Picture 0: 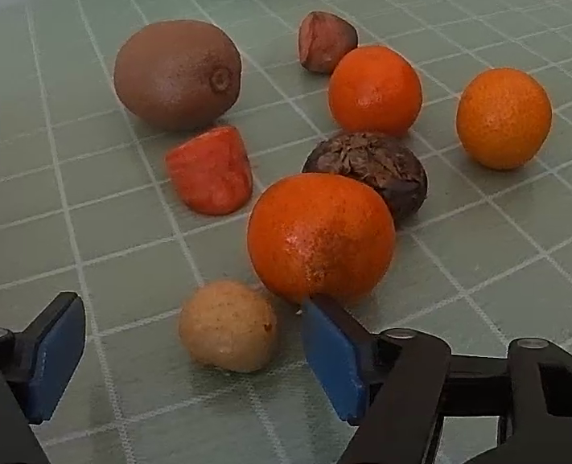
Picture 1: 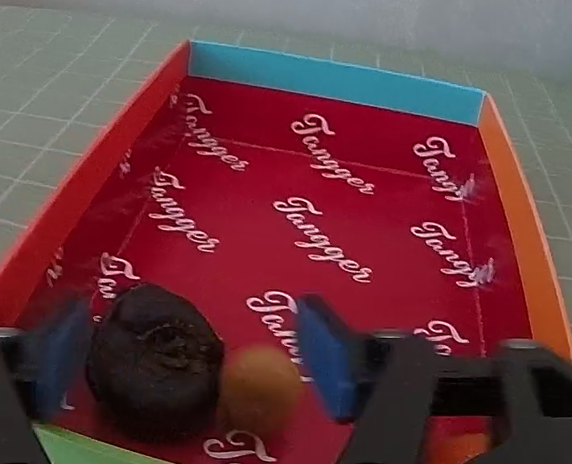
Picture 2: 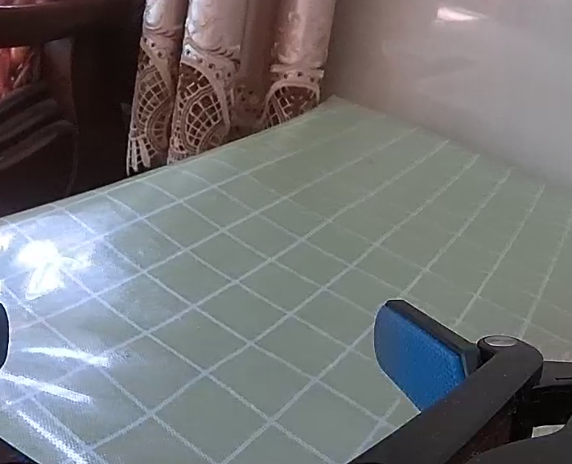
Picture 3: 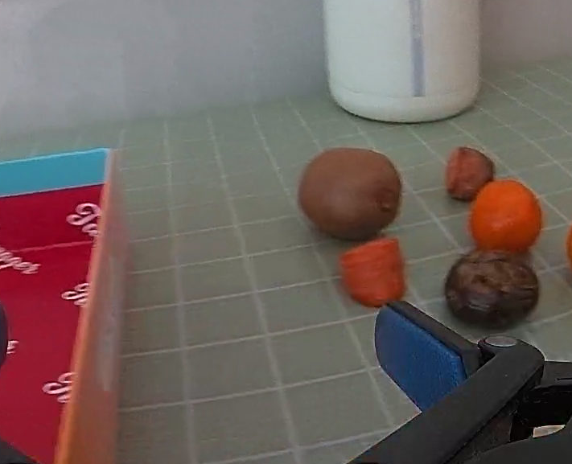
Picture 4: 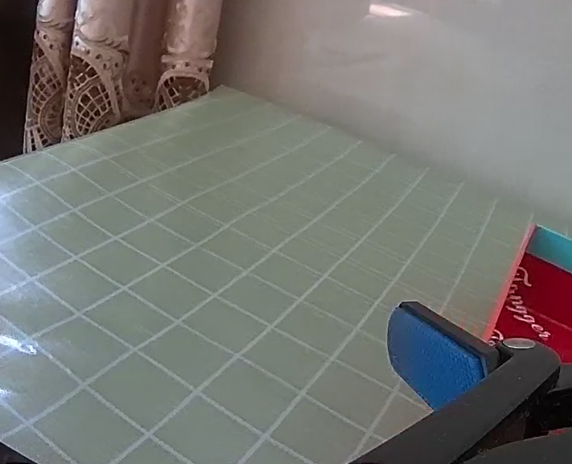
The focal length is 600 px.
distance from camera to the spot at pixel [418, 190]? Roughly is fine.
approximately 51 centimeters
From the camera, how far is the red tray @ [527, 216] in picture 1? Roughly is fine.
approximately 22 centimeters
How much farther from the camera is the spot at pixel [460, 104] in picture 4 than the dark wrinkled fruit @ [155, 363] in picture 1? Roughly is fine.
40 centimeters
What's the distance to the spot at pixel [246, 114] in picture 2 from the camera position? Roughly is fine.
approximately 65 centimeters
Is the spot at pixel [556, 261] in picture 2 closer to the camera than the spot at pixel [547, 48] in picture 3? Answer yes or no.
yes
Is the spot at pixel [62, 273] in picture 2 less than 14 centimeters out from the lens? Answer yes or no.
no
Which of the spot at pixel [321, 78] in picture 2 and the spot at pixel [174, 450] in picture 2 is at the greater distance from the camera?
the spot at pixel [321, 78] in picture 2
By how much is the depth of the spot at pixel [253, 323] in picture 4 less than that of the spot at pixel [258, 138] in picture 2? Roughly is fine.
19 centimeters
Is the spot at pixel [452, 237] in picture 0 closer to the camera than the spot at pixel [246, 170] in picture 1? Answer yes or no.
yes
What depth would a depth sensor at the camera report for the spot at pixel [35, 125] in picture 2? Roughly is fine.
approximately 67 centimeters
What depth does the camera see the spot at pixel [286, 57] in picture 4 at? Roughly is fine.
approximately 65 centimeters
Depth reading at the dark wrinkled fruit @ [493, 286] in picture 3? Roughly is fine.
approximately 24 centimeters
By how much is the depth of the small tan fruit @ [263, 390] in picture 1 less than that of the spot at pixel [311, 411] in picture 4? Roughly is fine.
8 centimeters
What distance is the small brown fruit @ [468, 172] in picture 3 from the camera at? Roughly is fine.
approximately 33 centimeters
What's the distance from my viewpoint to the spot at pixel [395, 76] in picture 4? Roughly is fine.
approximately 60 centimeters
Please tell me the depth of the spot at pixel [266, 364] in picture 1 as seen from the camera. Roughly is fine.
approximately 19 centimeters
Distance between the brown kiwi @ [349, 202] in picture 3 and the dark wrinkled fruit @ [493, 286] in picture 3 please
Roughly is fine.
approximately 9 centimeters
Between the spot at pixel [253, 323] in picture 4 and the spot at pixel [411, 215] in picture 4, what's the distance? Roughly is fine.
approximately 20 centimeters
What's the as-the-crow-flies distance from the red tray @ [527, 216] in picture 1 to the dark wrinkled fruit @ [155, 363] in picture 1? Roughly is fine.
approximately 14 centimeters
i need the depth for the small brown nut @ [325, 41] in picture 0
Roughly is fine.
approximately 27 centimeters
